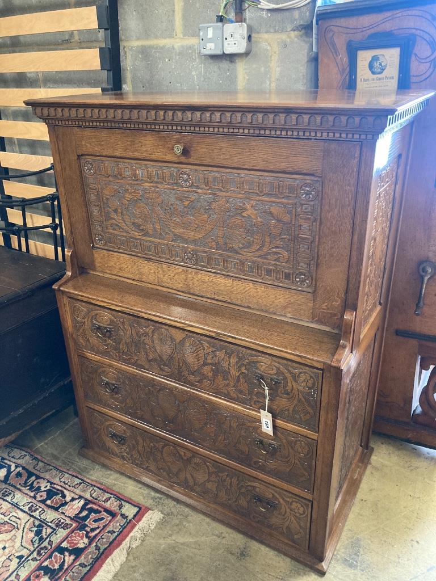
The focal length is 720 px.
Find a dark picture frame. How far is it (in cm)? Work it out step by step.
Pixel: (379, 46)
Edge pixels: (348, 56), (412, 53)
Apparent size = sqrt((412 - 348)^2 + (56 - 53)^2) = 64 px
Real size: about 23.5 cm
Distance = focal length * real size / apparent size = 720 * 23.5 / 64 = 264.4 cm
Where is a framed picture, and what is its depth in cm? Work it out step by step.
Pixel: (381, 62)
Edge pixels: (349, 76), (413, 49)
Apparent size = sqrt((413 - 349)^2 + (76 - 49)^2) = 69 px
Real size: about 25.5 cm
Distance = focal length * real size / apparent size = 720 * 25.5 / 69 = 266.1 cm
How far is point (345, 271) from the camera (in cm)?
231.9
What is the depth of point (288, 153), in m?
2.266
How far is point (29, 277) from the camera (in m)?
3.218
